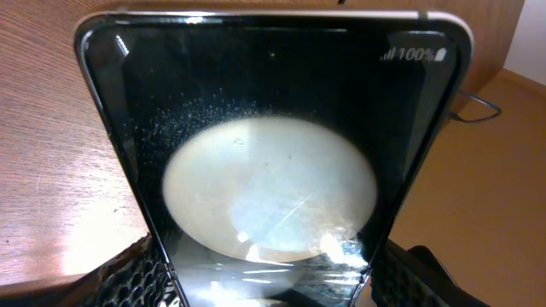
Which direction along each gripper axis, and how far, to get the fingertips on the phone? left: 8mm / up: 59mm / back: 12mm
